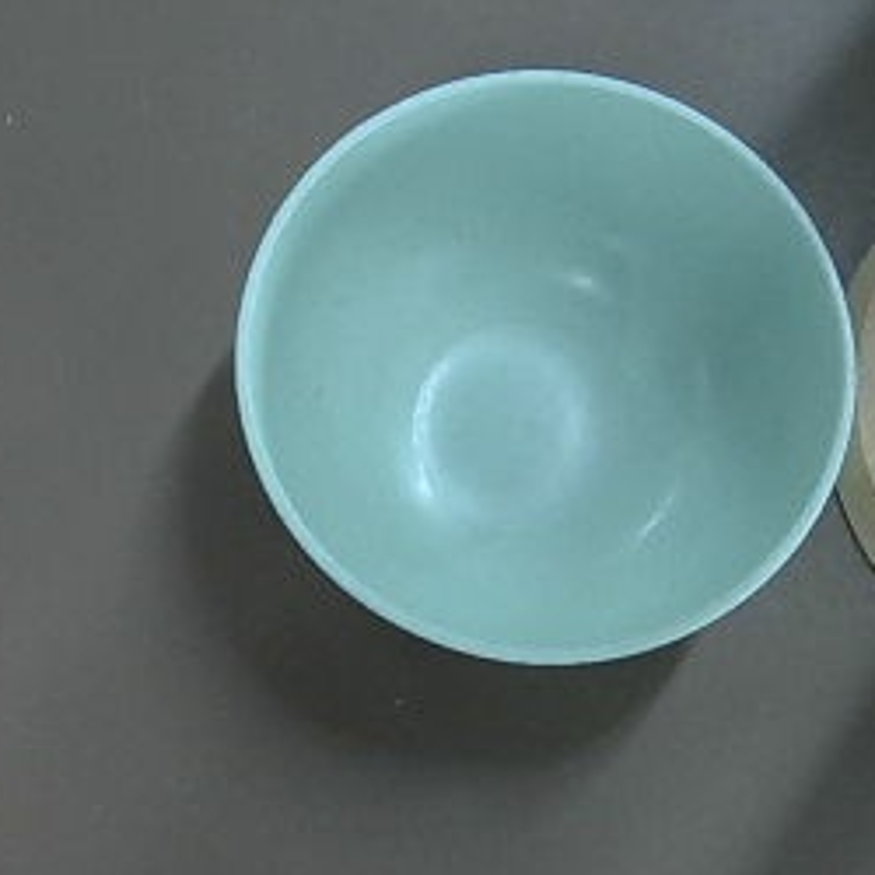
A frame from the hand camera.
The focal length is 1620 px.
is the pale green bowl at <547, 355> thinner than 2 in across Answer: No
